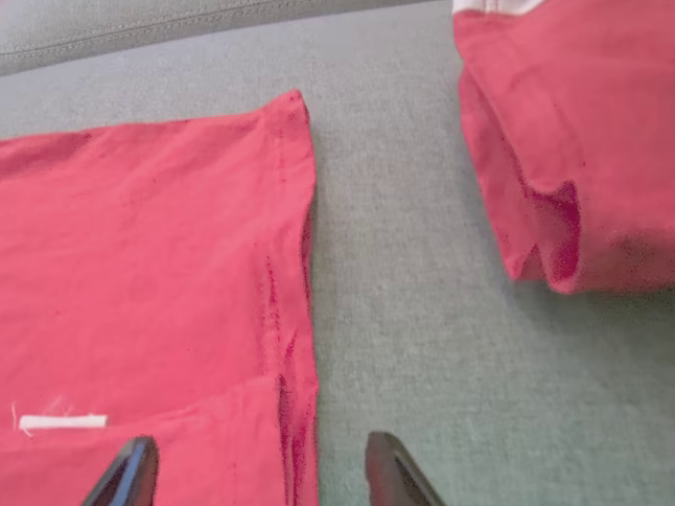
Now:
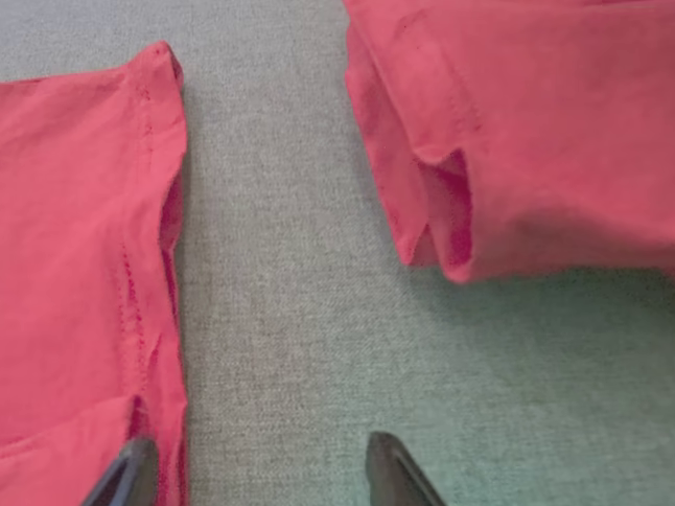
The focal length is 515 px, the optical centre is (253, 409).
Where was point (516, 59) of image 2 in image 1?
[620, 107]
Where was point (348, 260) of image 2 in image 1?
[458, 276]
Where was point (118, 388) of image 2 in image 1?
[260, 371]
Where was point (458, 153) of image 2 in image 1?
[569, 183]
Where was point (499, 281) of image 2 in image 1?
[597, 298]
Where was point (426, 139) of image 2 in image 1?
[539, 173]
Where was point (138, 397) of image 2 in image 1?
[282, 377]
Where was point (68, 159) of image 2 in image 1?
[212, 186]
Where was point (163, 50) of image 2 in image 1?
[296, 97]
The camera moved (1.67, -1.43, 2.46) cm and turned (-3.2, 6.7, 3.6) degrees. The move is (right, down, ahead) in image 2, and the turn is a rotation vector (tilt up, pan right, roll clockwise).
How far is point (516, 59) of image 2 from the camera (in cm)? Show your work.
Same point in image 1: (620, 107)
Lens distortion: too large to triangulate
Estimated depth ~ 11.6 cm
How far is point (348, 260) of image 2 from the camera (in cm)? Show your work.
Same point in image 1: (458, 276)
Lens distortion: small
With the camera's turn undone = (458, 276) rotated by (3.2, -6.7, -3.6) degrees = (384, 240)
Shift in x = 384 - 348 = 36 px
Pixels from centre = 384 - 253 = 131 px
Depth = (focal length * move right - pixels from centre * move ahead) / shift = (515 * 1.67 - 131 * 2.46) / 36 = (860.05 - 322.26) / 36 = 537.79 / 36 = 14.9 cm
